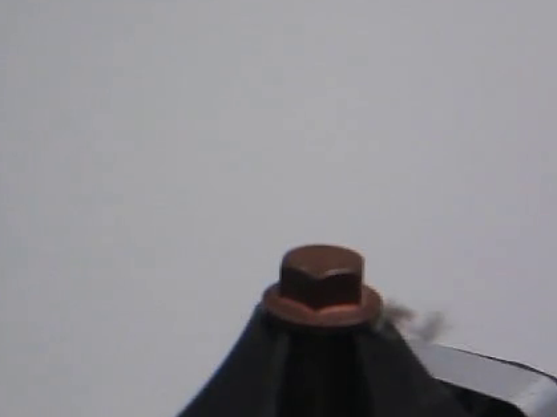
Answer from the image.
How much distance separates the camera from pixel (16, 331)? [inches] approximately 27.4 inches
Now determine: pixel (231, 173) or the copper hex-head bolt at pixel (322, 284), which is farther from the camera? pixel (231, 173)
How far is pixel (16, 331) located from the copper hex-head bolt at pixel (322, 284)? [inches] approximately 26.1 inches
